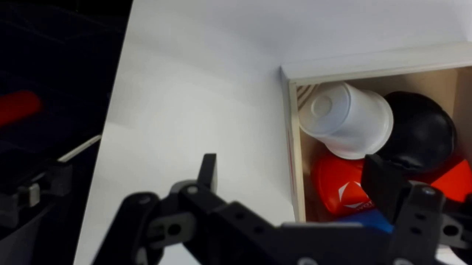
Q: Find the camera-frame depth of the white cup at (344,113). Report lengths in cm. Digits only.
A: 17.0
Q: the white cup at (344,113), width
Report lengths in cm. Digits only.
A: 5.9
